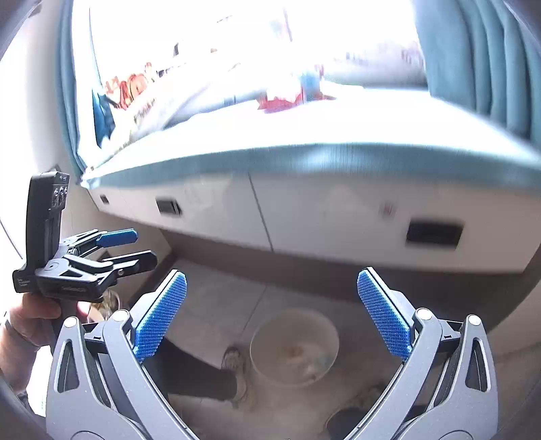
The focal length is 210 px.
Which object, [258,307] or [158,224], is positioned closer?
[158,224]

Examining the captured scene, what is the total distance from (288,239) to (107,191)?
24.87 inches

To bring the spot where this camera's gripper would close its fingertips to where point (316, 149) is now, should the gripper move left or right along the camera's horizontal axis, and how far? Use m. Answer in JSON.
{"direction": "right", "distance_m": 0.038}

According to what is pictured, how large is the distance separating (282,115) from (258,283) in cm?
84.5

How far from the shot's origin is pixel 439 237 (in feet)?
0.623

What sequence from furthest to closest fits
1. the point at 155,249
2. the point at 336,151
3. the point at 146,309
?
the point at 155,249 → the point at 336,151 → the point at 146,309

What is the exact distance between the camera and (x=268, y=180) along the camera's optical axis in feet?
0.819

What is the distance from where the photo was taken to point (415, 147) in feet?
0.444

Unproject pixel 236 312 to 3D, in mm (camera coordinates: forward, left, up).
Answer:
(869, 160, -449)

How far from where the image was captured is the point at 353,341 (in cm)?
63.9

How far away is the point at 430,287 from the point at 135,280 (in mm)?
1419

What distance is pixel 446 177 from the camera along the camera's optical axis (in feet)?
0.416

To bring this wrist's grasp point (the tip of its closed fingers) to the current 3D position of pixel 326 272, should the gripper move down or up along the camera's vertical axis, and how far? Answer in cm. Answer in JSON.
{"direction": "down", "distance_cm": 16.9}

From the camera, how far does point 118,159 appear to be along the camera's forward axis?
0.479m

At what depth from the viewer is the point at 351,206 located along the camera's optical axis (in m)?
0.224

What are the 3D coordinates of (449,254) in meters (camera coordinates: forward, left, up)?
(0.196, -0.233, -0.052)

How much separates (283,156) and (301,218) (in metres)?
0.101

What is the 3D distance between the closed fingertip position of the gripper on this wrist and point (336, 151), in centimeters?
11.1

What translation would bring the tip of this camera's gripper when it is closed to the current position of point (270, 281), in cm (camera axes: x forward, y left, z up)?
(78.3, 0.8, -26.7)

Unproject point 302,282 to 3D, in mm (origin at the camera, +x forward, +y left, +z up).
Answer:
(806, -125, -276)

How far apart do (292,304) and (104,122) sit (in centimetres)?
117.7

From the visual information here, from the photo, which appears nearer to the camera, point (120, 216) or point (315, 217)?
point (315, 217)

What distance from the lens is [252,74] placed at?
0.584 m

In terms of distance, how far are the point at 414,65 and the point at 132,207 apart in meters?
0.937

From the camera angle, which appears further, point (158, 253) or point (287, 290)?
point (158, 253)

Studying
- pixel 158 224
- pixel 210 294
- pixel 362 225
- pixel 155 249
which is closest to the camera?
pixel 362 225

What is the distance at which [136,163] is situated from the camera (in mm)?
328
